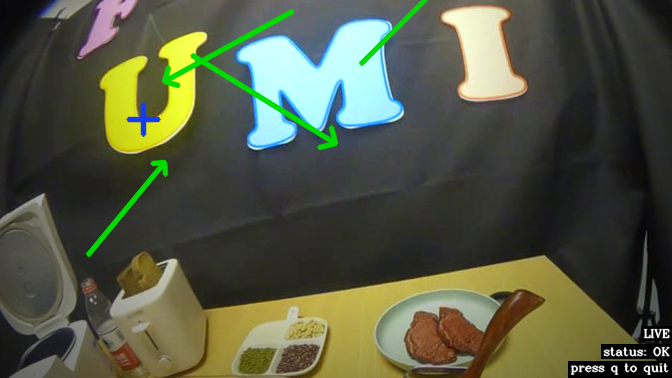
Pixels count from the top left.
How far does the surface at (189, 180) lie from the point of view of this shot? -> around 80.4 cm
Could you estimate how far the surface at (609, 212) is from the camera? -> around 62.6 cm
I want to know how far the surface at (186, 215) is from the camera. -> around 81.3 cm
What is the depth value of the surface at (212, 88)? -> around 77.8 cm
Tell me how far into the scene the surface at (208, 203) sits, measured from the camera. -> around 80.8 cm
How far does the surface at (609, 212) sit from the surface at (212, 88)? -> around 100.6 cm
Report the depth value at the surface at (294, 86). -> around 77.1 cm
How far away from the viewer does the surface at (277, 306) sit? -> around 68.5 cm
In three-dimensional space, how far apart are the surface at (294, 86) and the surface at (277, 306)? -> around 53.8 cm
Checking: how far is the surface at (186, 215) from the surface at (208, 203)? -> around 7.3 cm
